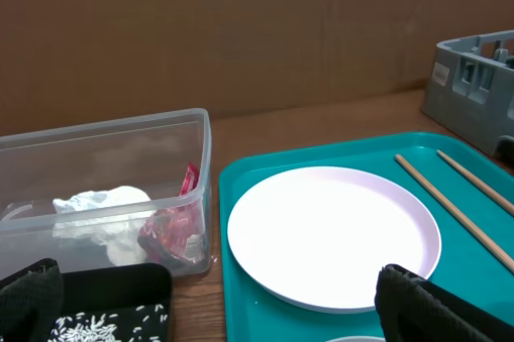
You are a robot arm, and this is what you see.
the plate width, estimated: 0.181 m
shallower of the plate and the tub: The plate
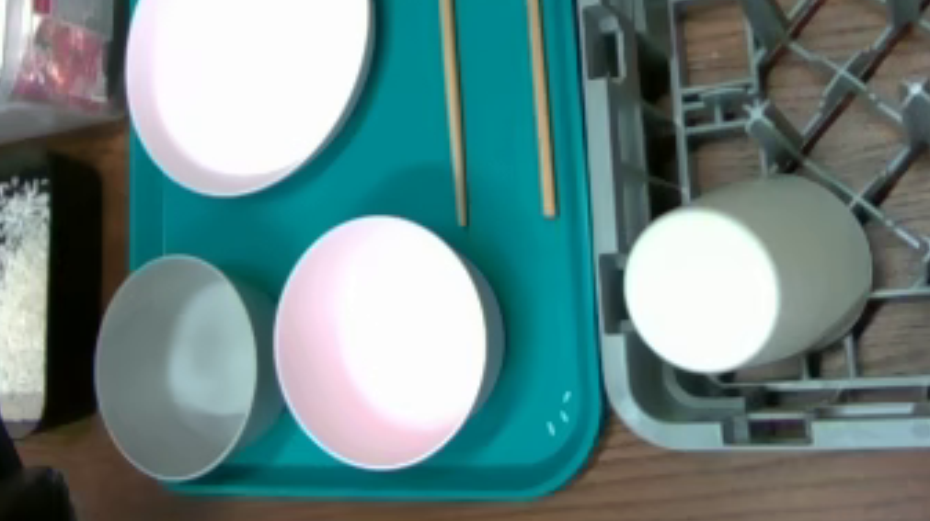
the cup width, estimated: 0.063 m
